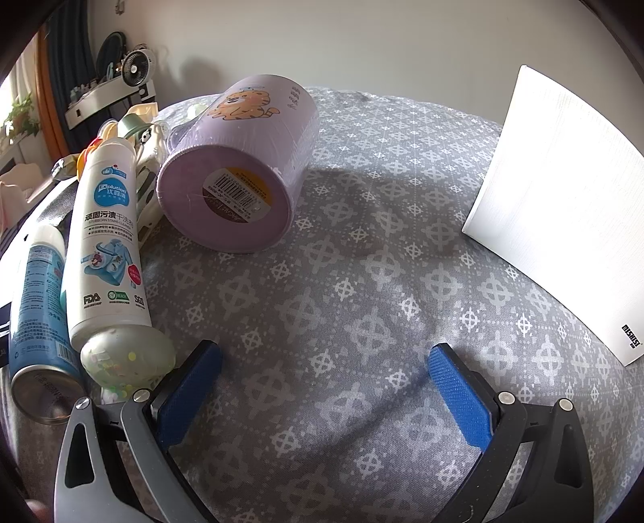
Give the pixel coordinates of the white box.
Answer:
[564,217]

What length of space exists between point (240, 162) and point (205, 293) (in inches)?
2.75

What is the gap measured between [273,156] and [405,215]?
0.10 meters

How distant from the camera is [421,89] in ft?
2.08

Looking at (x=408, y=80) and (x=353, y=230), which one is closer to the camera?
(x=353, y=230)

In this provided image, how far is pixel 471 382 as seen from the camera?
0.224 feet

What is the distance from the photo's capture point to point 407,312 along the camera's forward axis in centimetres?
10.9

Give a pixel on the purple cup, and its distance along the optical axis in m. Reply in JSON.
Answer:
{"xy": [242, 161], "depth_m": 0.087}

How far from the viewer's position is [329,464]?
0.07m

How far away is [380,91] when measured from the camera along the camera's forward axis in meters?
0.69

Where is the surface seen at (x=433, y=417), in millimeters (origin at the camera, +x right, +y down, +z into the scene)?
(49, 61, 82)

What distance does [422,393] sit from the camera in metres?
0.09

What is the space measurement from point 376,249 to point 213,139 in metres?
0.10

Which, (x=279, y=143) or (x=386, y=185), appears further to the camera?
(x=386, y=185)

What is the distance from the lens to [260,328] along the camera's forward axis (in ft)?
0.36

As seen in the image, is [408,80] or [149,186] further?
[408,80]

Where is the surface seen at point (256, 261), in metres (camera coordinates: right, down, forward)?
(-0.035, -0.006, 0.131)

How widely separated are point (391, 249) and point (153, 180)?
0.561 feet

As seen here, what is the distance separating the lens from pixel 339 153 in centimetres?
19.5
